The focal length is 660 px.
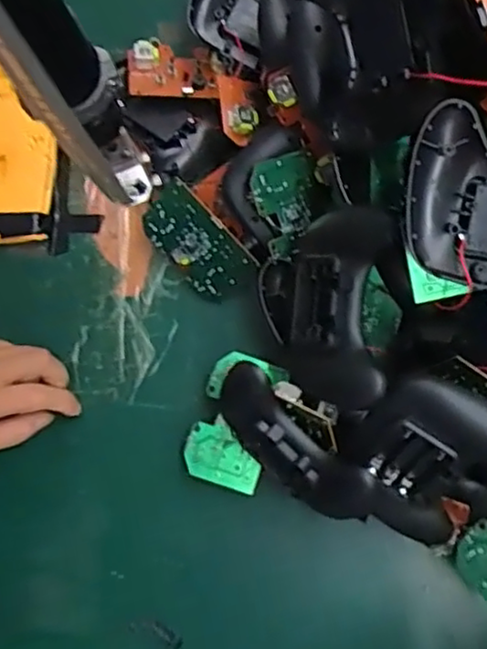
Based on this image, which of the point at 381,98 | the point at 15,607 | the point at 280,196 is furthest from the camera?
the point at 15,607

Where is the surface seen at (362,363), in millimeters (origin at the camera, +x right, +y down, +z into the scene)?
(69, 22, 382)

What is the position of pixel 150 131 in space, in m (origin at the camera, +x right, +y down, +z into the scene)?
(-0.078, -0.163, 0.549)

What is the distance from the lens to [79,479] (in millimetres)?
531

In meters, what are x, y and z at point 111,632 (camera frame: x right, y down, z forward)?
(-0.091, 0.214, 0.504)

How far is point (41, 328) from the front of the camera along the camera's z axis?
21.61 inches

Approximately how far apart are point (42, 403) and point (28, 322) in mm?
84

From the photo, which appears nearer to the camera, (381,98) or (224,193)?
(381,98)

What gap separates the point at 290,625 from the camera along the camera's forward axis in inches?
19.93

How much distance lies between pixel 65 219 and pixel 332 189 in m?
0.228

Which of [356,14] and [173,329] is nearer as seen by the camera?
[356,14]

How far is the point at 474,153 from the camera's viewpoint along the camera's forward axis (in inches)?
13.08

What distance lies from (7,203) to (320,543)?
362mm

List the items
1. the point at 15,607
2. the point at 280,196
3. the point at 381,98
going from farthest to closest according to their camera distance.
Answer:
the point at 15,607
the point at 280,196
the point at 381,98

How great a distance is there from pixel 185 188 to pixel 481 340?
249mm

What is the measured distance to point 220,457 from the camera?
19.51 inches

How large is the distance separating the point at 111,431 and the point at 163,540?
90 mm

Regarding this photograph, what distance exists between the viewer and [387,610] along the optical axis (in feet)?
1.623

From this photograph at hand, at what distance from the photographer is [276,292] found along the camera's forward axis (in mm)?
466

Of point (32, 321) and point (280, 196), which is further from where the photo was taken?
point (32, 321)

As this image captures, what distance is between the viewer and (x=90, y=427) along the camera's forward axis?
1.754 ft

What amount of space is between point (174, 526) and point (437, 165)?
0.329 meters

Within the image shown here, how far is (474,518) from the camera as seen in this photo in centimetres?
43.2
